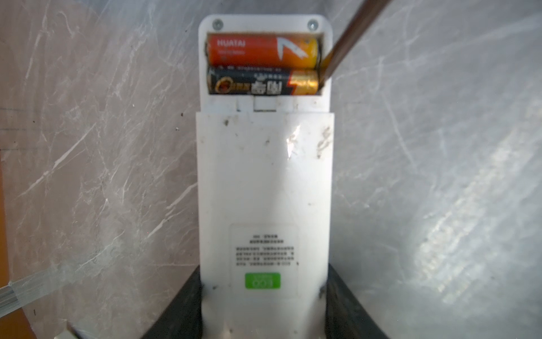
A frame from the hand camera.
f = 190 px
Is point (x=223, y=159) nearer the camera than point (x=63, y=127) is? Yep.
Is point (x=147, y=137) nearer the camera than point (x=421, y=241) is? Nope.
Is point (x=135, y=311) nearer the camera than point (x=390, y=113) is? Nope.
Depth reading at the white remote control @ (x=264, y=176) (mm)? Depth: 76 mm.
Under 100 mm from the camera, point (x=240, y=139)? Yep.
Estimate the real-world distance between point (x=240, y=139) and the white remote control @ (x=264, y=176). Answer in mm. Estimated: 16 mm.
